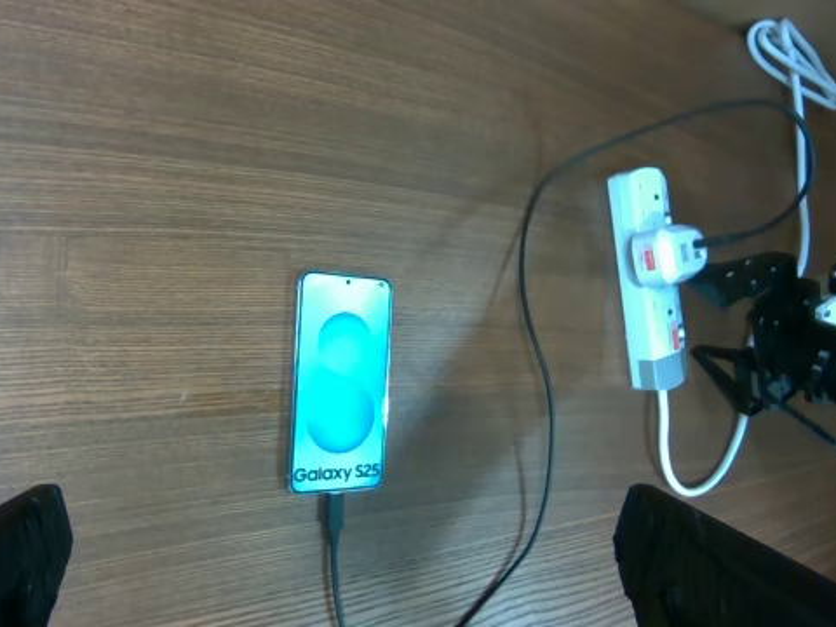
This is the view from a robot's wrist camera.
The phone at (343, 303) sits 0.29 m from the gripper's fingertips.
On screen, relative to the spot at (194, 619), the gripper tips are higher.
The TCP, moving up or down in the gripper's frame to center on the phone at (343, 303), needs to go 0.09 m down.
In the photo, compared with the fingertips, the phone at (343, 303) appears higher.
